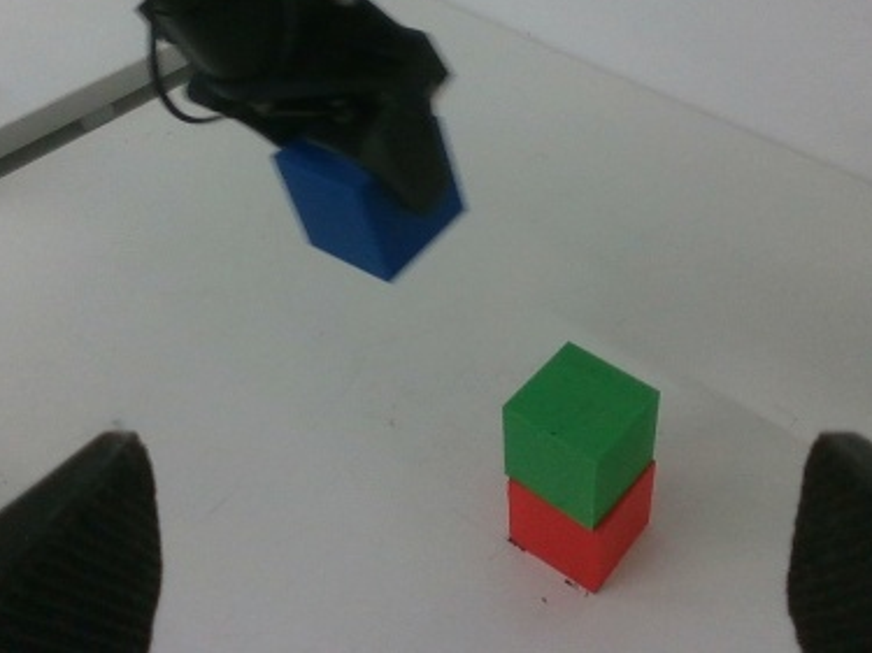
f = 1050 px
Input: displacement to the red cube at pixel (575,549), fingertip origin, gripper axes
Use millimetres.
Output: right by 68, down by 233 and forward by 312
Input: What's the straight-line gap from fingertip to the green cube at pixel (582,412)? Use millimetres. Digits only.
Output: 345
